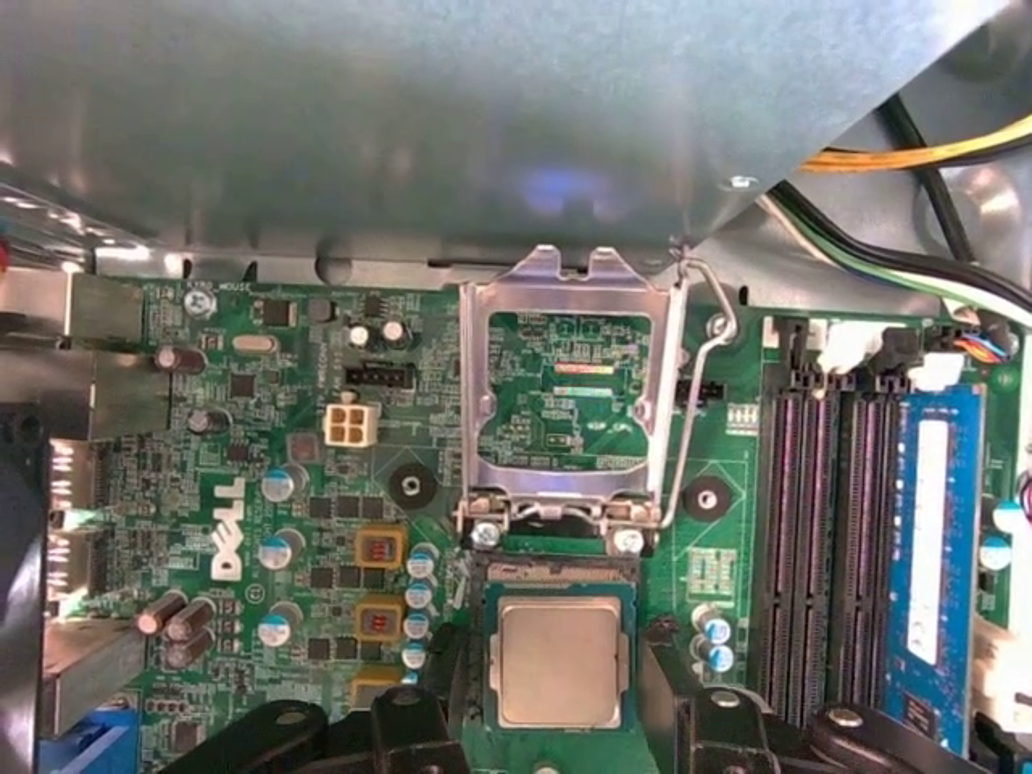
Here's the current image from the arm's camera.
Looking at the picture, what's the actual width of the small square silvery-grey cpu located at column 557, row 663? Answer in a sentence. Edge to edge, the small square silvery-grey cpu located at column 557, row 663 spans 1.1 inches.
From this vantage point, how far off is the green motherboard located at column 736, row 557? Answer in a sentence. The camera sees the green motherboard located at column 736, row 557 at a depth of 6.4 inches.
